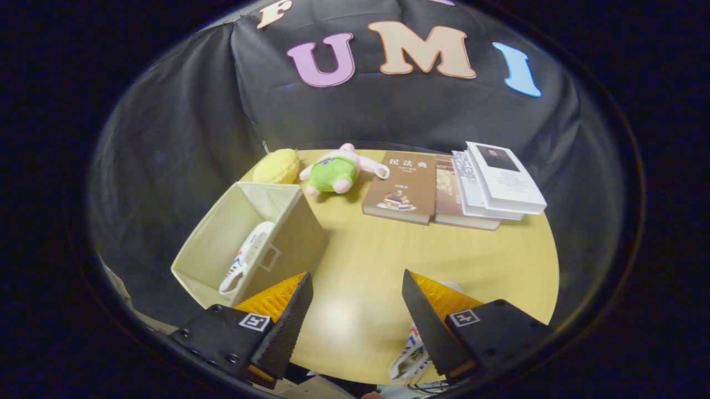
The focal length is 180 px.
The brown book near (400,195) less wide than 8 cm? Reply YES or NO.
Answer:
NO
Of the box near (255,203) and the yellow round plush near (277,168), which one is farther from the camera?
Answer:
the yellow round plush
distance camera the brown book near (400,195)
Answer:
42.6 cm
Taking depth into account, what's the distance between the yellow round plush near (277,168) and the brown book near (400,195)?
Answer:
38.2 cm
